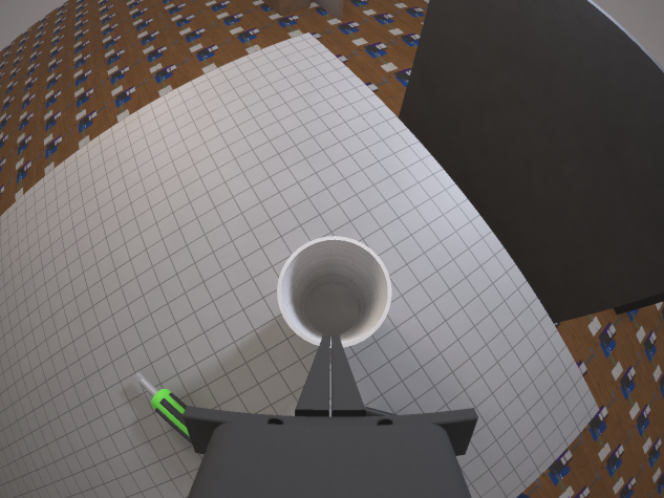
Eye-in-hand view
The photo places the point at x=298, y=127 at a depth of 405 mm.
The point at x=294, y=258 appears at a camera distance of 244 mm.
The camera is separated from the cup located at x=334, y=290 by 332 mm.
